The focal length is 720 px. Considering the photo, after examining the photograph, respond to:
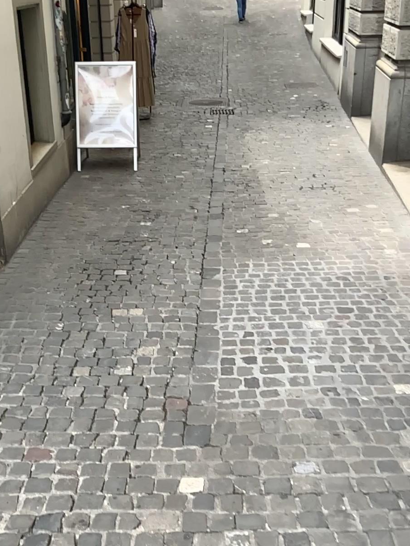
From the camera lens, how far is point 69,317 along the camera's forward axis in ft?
13.7

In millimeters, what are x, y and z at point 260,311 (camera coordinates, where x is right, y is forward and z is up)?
(325, 4283, -227)

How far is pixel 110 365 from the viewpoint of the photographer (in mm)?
3647

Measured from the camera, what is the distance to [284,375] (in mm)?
3548

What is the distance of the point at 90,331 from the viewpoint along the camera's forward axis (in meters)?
4.02

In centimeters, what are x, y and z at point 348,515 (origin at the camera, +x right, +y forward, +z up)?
(50, 252, -85)

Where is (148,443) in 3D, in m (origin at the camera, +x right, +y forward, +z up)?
(-0.24, 2.99, -0.71)

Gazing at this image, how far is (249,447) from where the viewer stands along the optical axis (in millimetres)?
2962

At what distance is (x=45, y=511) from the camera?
8.32 ft

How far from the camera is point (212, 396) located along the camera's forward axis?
132 inches

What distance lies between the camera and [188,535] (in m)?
2.43

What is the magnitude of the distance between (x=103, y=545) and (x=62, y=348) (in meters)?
1.58

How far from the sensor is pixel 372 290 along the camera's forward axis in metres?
4.56
